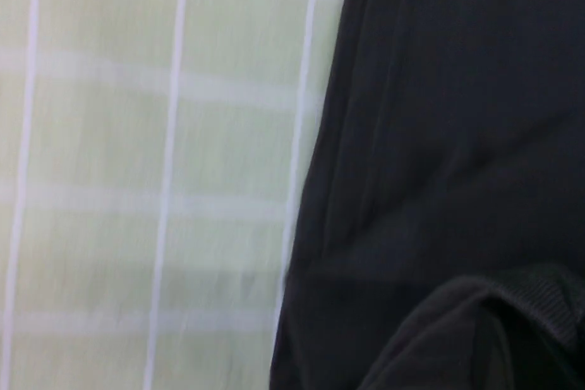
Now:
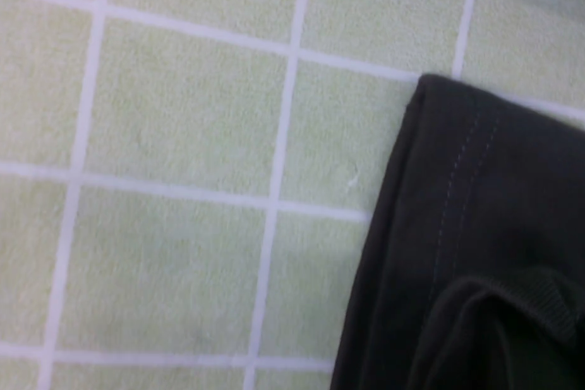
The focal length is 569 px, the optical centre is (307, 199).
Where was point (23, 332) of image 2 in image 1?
out of view
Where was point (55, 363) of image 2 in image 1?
out of view
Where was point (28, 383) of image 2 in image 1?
out of view
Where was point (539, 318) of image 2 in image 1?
on the gripper
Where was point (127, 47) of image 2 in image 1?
out of view
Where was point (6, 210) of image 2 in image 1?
out of view
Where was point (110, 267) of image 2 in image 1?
out of view
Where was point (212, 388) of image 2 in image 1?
out of view
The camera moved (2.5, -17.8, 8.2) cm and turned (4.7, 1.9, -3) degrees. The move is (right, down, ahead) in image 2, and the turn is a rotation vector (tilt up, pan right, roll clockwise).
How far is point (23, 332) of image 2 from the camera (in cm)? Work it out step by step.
In image 1: out of view, so can't triangulate
Depth by eye: about 12.5 cm
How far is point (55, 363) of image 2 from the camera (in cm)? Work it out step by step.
In image 1: out of view, so can't triangulate
Depth by eye: about 12.7 cm
